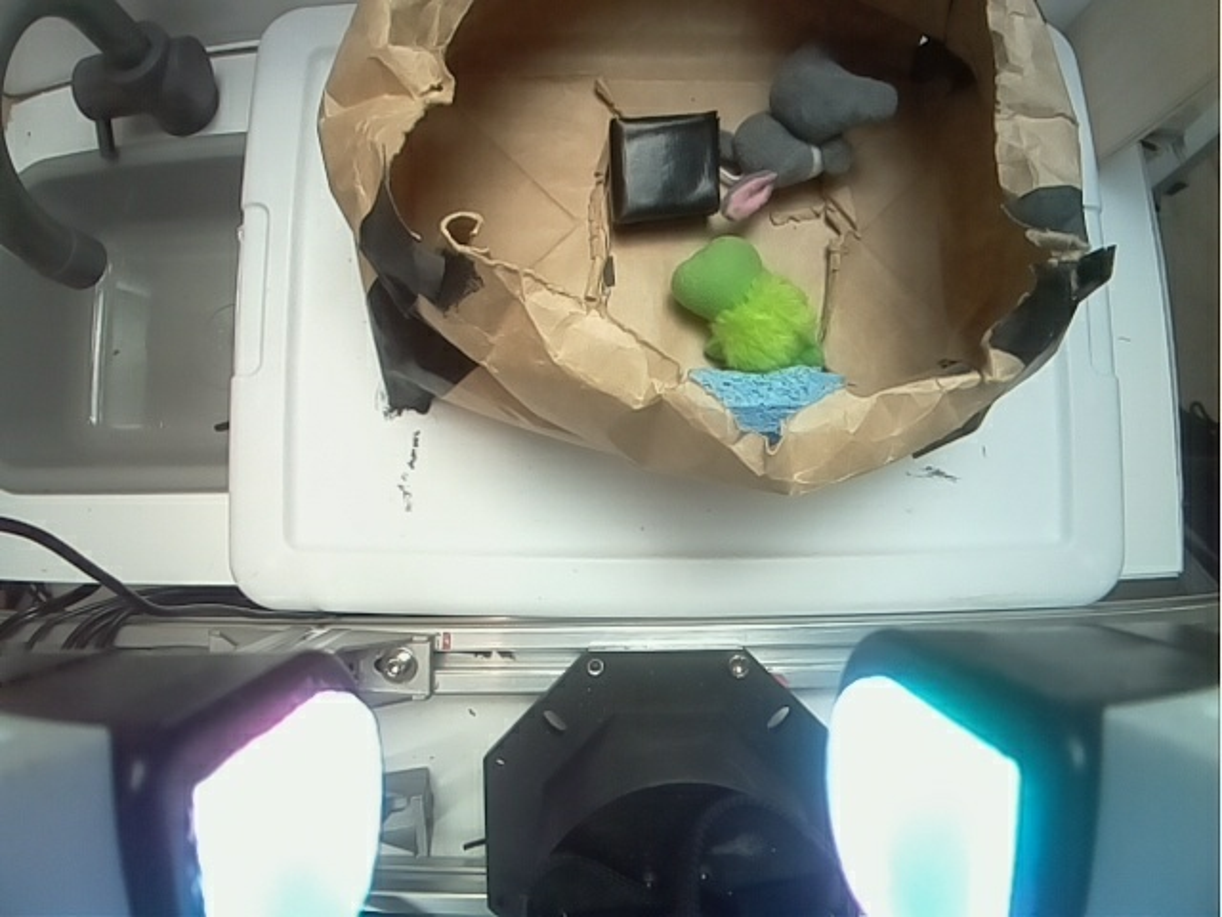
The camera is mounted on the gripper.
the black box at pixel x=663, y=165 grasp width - 5 centimeters.
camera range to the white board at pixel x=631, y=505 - 29 centimeters.
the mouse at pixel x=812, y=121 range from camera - 25 centimeters.
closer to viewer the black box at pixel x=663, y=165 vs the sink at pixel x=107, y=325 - The black box.
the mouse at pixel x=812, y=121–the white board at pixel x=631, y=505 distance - 18 centimeters.
